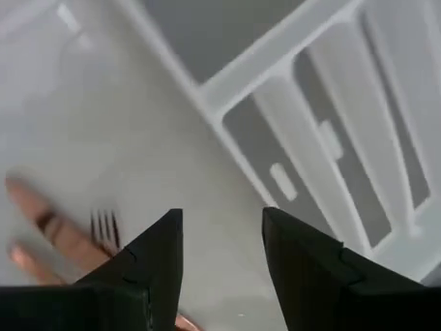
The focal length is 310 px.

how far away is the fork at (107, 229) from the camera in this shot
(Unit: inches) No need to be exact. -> 10
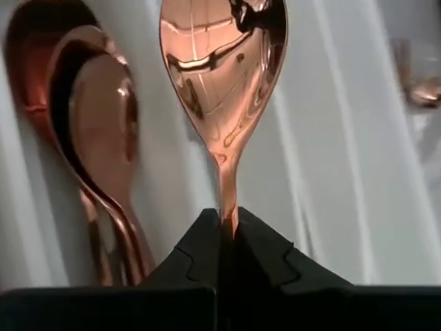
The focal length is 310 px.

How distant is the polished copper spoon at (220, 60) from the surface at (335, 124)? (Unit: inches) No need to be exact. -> 5
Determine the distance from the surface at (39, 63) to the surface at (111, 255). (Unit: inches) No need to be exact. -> 3
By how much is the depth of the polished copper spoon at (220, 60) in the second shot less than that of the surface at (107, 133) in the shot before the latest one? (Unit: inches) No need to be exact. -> 5
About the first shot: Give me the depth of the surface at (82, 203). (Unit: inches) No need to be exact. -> 9
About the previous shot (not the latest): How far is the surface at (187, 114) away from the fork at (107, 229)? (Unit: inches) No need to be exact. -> 4
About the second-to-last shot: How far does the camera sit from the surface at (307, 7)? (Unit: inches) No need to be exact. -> 8
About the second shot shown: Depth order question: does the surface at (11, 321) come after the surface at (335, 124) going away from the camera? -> No.
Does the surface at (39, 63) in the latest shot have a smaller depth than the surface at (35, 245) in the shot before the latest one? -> Yes.
